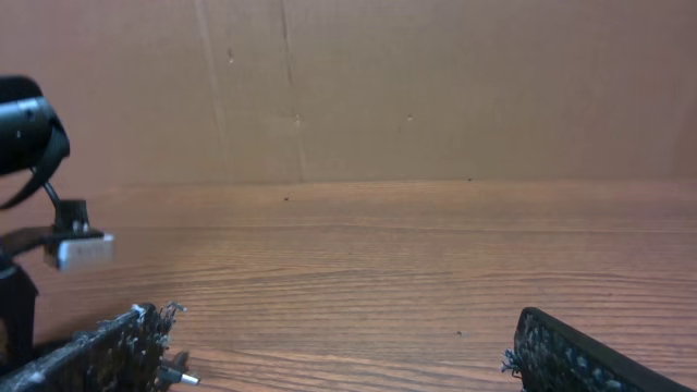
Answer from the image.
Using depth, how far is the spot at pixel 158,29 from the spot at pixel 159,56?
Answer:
0.041 meters
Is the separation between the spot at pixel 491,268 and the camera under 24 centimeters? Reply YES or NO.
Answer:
NO
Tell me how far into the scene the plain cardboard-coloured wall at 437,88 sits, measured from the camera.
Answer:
0.557 meters
